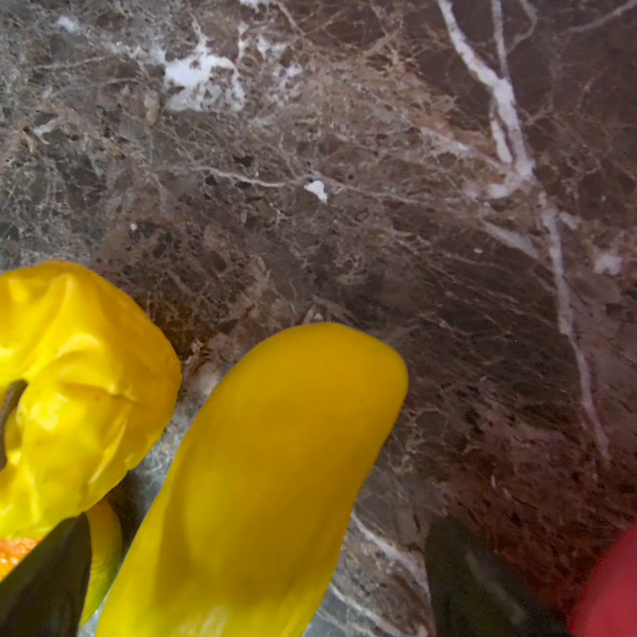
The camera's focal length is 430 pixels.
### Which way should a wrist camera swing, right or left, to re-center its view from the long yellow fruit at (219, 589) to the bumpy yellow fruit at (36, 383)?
left

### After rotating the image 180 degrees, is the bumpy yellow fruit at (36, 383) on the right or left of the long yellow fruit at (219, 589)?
right

